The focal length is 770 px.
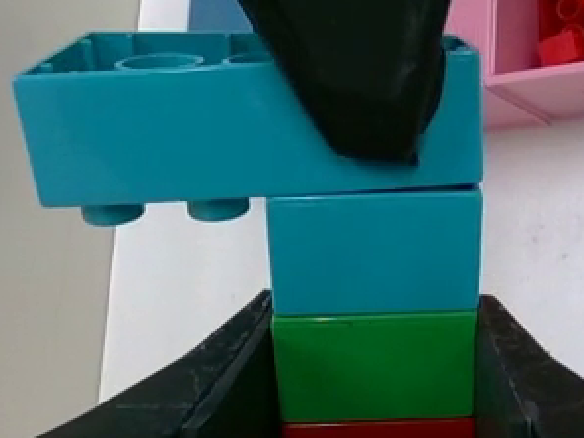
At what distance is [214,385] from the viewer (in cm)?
9.9

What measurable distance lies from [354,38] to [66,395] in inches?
22.34

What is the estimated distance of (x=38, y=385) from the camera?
600 mm

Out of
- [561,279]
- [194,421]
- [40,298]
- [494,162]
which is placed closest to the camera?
[194,421]

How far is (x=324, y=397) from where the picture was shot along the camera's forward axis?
0.124 m

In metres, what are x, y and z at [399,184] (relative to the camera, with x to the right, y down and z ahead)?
(0.016, -0.005, 0.113)

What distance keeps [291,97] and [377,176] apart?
17 millimetres

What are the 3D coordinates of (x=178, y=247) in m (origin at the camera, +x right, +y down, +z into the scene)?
(-0.083, 0.022, 0.597)

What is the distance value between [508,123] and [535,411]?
352 mm

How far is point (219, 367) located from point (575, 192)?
12.93 inches

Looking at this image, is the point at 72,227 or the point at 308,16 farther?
the point at 72,227

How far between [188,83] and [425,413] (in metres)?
0.063

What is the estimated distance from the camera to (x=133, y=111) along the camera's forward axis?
0.357ft

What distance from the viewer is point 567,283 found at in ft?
1.270

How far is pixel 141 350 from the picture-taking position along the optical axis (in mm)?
607

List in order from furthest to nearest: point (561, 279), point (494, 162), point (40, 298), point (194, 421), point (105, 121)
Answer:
1. point (40, 298)
2. point (494, 162)
3. point (561, 279)
4. point (105, 121)
5. point (194, 421)

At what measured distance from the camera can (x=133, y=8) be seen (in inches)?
26.60

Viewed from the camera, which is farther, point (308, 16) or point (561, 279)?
point (561, 279)

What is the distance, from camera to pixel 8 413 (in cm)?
58.3

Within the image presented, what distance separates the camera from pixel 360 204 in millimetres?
114

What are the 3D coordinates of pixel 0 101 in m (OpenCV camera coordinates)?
(-0.206, -0.084, 0.588)

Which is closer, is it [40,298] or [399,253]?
[399,253]
